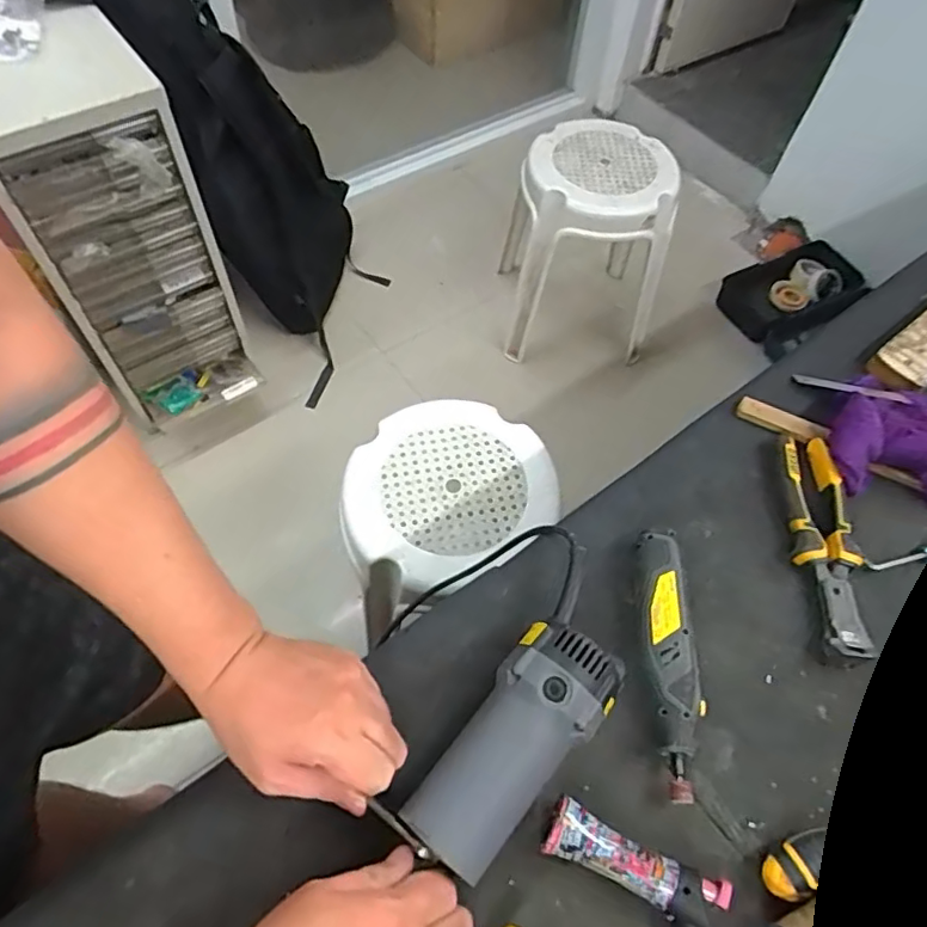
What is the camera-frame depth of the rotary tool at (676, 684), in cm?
51.3
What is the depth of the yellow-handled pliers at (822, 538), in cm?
57.9
